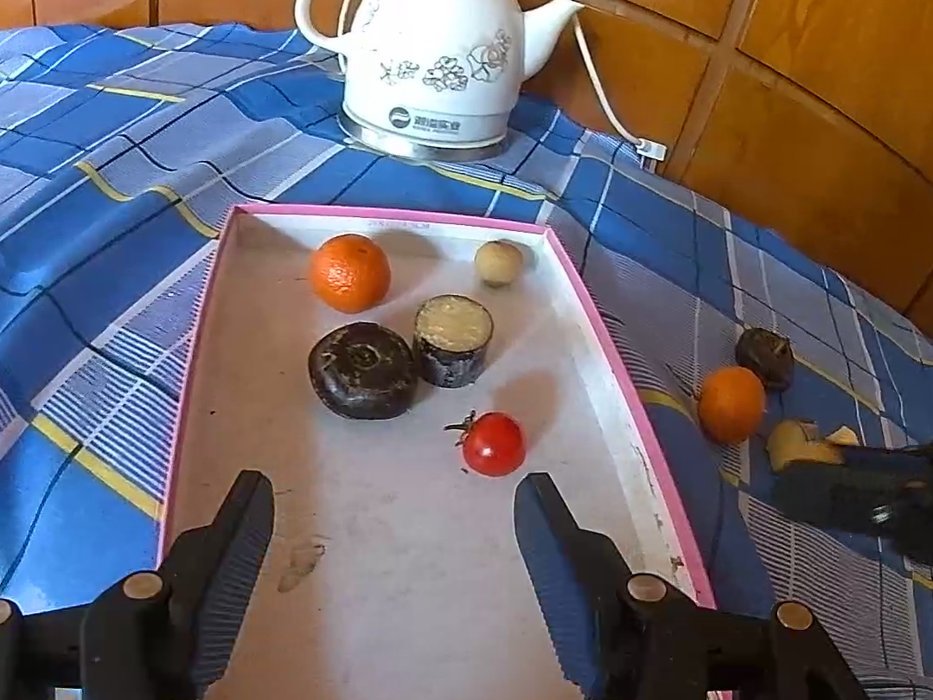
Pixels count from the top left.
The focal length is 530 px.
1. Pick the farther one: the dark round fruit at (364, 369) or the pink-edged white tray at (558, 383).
The pink-edged white tray
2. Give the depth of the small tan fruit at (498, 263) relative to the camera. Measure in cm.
29.0cm
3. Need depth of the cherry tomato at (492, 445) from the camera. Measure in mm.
202mm
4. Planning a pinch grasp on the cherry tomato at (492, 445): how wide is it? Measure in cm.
2.6cm
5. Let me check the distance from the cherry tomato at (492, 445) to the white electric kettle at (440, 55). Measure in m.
0.293m
